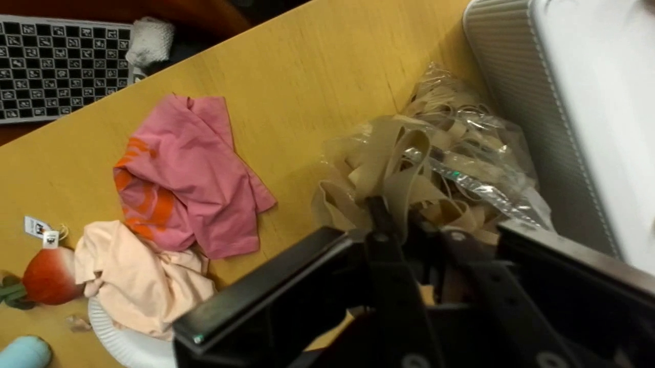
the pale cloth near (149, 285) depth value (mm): 486
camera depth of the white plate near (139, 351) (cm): 62.0
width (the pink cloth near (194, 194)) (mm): 167
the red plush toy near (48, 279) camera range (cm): 52.6
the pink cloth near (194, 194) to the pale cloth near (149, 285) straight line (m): 0.142
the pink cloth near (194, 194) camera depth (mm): 451
